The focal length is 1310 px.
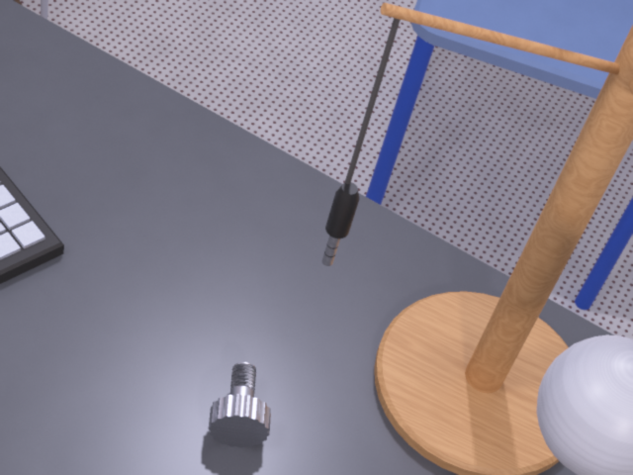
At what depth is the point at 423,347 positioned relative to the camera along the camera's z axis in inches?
35.04

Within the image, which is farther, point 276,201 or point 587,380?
point 276,201

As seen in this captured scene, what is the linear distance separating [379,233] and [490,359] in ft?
0.520

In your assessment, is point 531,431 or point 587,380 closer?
point 587,380

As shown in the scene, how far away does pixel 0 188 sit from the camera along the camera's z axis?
0.906m

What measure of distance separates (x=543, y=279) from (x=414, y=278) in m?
0.178

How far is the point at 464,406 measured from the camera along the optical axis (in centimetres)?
86.6

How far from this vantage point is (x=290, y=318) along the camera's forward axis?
903mm

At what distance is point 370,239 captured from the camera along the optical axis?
0.961 metres

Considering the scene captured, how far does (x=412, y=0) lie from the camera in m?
2.565

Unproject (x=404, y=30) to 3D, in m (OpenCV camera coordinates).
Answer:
(0.168, -0.397, 2.504)

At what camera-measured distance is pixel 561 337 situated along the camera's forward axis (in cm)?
92.1

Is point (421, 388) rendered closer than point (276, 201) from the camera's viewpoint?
Yes

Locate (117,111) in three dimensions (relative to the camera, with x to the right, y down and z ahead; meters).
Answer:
(-0.152, -0.096, 0.996)

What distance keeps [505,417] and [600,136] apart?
0.248 metres

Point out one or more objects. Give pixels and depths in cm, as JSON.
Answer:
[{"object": "bolt", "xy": [240, 412], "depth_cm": 80.4}]

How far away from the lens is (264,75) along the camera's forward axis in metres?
2.354

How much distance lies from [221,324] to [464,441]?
18.2cm
